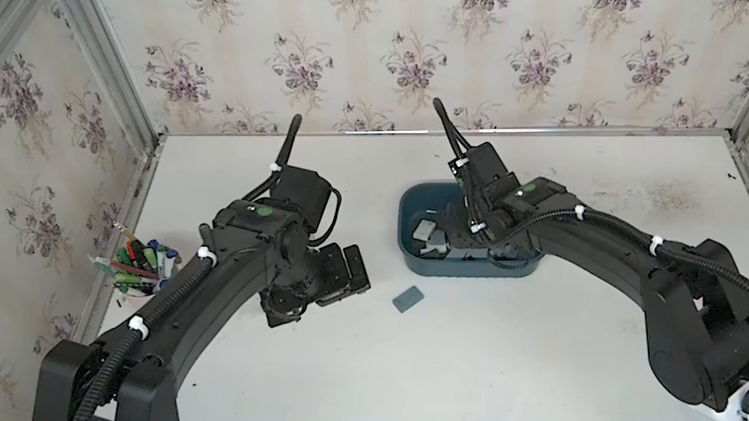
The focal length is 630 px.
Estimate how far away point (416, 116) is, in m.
1.23
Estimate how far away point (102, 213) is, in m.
1.10
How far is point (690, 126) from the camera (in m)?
1.27
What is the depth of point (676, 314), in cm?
53.6
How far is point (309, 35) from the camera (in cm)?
110.0
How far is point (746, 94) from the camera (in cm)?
119.6
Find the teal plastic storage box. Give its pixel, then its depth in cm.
(423, 251), 102.8 cm
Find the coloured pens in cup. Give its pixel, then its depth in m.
(134, 268), 0.887 m
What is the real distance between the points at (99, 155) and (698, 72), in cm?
109.5
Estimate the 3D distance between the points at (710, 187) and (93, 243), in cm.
109.5
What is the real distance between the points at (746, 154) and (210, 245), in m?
1.09
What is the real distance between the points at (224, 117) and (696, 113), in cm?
92.8
